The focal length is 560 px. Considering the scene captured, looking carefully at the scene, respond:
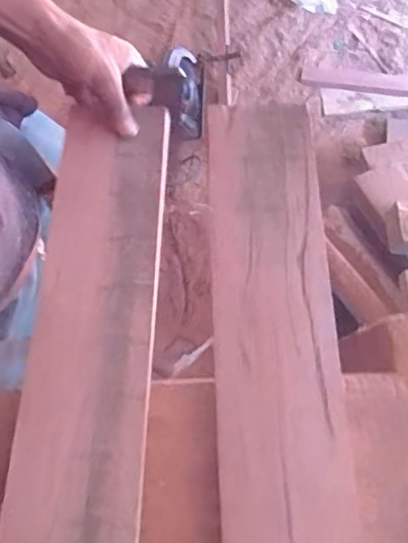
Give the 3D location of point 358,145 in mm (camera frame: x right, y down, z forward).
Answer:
(355, -297, 1278)

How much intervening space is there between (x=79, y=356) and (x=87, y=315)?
0.033 metres

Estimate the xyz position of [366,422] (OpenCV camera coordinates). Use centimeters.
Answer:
(13.2, 11.7, 50.6)

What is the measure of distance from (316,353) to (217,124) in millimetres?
227

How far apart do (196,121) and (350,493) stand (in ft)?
3.070

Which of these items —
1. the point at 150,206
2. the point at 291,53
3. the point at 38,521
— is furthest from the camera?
the point at 291,53

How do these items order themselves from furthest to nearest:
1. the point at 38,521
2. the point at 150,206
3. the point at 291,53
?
the point at 291,53 → the point at 150,206 → the point at 38,521

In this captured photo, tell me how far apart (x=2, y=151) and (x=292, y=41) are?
109.2 cm

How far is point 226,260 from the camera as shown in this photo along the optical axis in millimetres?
508

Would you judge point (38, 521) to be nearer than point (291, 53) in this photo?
Yes

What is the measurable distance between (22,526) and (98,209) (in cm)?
25.0

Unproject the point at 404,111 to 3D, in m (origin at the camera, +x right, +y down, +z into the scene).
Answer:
(0.469, -0.380, 1.283)

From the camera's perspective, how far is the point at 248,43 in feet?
4.505

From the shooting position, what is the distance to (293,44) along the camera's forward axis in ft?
4.330

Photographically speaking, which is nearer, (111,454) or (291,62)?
(111,454)

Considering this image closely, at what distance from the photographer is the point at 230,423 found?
48.1cm

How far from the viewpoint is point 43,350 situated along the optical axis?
48.7 centimetres

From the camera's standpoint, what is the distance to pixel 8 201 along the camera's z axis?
1.413 feet

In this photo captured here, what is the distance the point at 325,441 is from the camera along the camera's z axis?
0.477 meters

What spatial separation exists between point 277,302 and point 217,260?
0.063 m

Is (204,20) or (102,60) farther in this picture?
(204,20)

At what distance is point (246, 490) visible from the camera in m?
0.473

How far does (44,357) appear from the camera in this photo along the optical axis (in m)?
0.486
